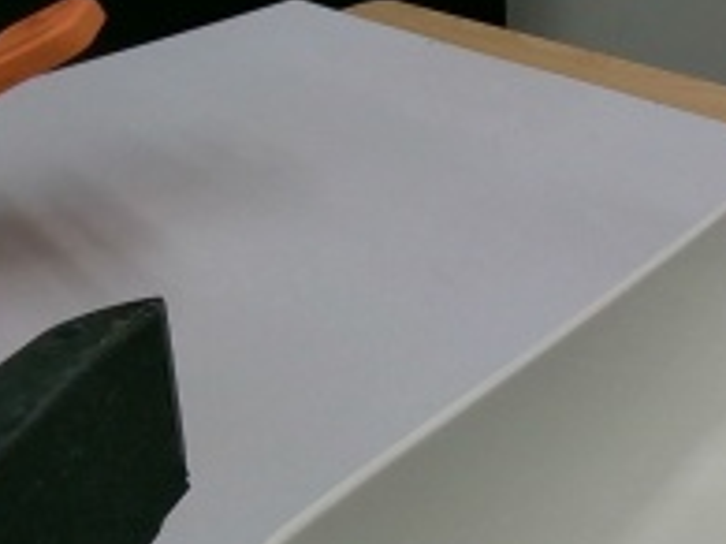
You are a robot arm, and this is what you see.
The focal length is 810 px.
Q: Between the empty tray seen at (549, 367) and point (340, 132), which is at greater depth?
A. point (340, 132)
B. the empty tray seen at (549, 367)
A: A
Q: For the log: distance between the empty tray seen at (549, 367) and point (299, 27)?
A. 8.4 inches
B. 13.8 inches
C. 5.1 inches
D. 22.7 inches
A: D
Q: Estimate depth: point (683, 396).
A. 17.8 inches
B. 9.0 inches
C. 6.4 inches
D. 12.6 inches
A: B
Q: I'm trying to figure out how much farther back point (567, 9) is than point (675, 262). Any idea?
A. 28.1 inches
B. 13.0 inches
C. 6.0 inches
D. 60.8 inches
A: D
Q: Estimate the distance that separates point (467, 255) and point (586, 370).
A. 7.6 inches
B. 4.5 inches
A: A
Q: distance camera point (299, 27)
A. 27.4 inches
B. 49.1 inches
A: A
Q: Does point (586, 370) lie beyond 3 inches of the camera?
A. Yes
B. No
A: A
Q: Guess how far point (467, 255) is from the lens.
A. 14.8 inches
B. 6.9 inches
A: A
